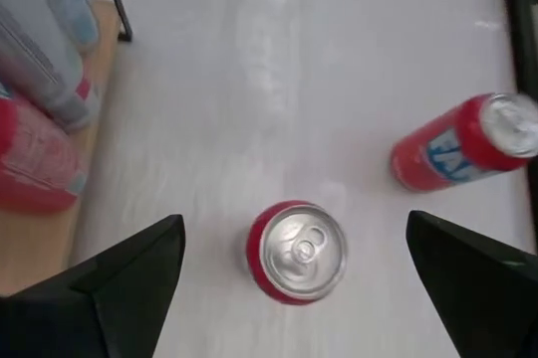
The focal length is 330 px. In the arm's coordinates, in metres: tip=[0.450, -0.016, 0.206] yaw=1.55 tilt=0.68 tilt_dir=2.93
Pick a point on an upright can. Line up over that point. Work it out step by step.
Upright can: at (296, 251)
Where the gripper would land: (259, 254)
Error right in the image: about 0.023 m
Error up in the image: about 0.002 m
Image right, in the arm's axes = (cos(yaw), sin(yaw)) = (cos(1.55), sin(1.55)) = (0.021, 1.000)
Image up, in the arm's axes = (-sin(yaw), cos(yaw)) = (-1.000, 0.021)
Move = error right * image right + error up * image up = 0.023 * (0.021, 1.000) + 0.002 * (-1.000, 0.021) = (-0.002, 0.023) m
New position = tip + move = (0.450, -0.016) + (-0.002, 0.023) = (0.448, 0.007) m
Distance to move = sqrt((-0.002)^2 + 0.023^2) = 0.023 m
Already lined up (within 0.02 m)? 0.023 >= 0.02, so no
